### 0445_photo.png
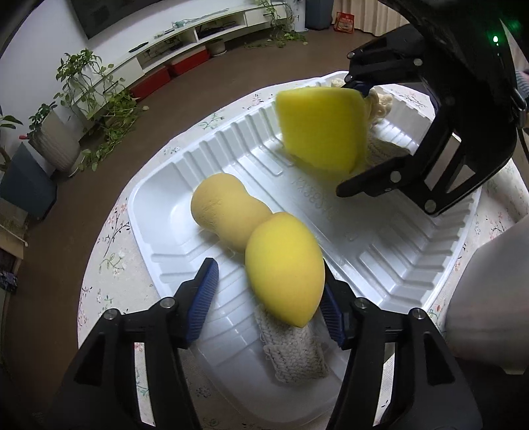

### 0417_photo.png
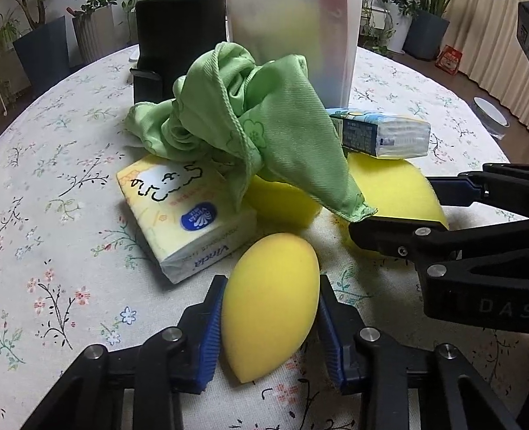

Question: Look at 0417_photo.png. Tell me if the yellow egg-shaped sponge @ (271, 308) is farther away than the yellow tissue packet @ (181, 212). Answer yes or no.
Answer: no

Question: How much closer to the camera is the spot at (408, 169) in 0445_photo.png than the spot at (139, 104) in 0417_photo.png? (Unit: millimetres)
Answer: 62 millimeters

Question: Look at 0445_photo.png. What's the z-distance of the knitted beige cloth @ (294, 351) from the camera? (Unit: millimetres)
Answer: approx. 93 millimeters

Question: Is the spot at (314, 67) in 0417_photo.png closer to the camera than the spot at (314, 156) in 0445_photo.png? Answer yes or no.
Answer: no

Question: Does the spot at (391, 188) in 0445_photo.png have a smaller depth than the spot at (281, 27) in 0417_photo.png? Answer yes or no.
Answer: yes

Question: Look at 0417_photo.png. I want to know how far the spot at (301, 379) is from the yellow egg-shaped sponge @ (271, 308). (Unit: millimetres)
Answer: approx. 44 millimeters

